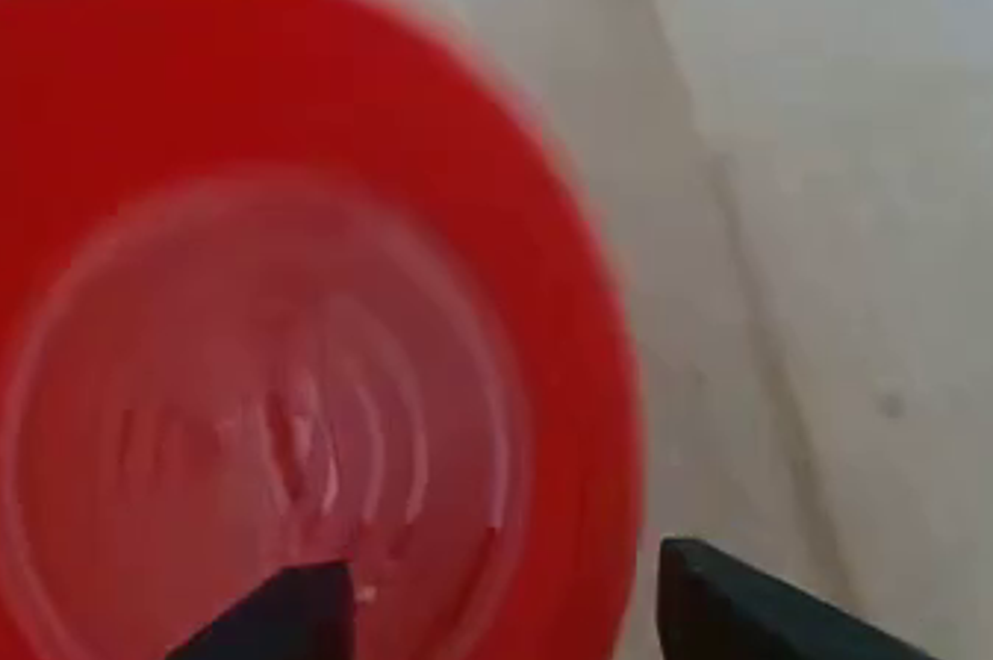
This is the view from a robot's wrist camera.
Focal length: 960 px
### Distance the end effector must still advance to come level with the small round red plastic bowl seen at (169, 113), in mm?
51

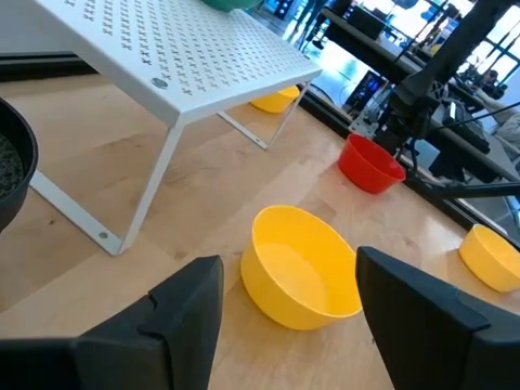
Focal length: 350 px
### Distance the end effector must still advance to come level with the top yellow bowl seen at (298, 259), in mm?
223

